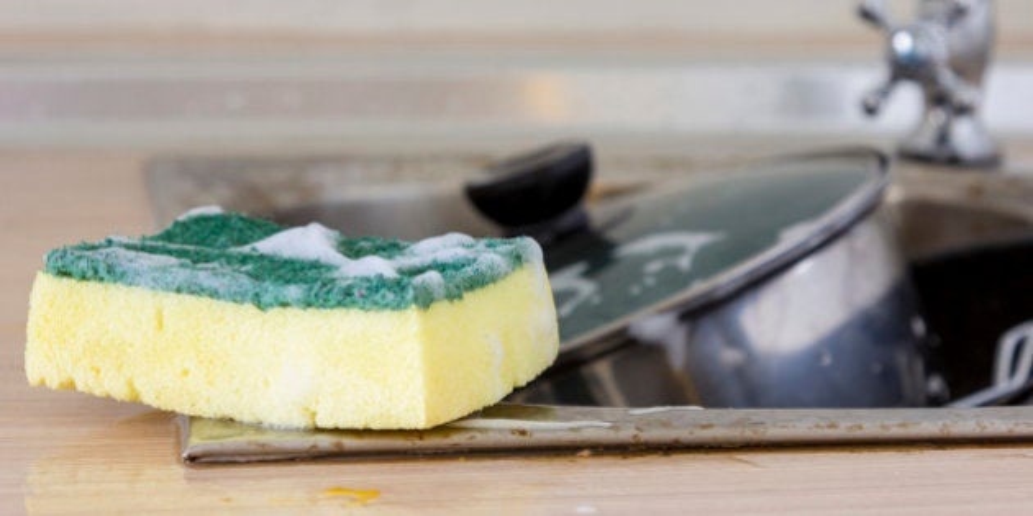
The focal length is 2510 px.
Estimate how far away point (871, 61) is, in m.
1.140
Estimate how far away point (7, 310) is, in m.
0.742
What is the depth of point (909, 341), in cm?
85.0
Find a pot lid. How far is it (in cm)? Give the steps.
Location: (704, 238)
Edge pixels: (556, 297), (884, 166)
Apparent size = √((884 - 556)² + (297 - 166)²) = 353 px
Actual size ≈ 11.8 cm
Depth = focal length · actual size / apparent size = 2510 · 11.8 / 353 = 83.9 cm
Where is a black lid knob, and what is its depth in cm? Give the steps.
Location: (533, 184)
Edge pixels: (474, 205), (591, 164)
Apparent size = √((591 - 474)² + (205 - 164)²) = 124 px
Actual size ≈ 4.3 cm
Depth = focal length · actual size / apparent size = 2510 · 4.3 / 124 = 87.0 cm
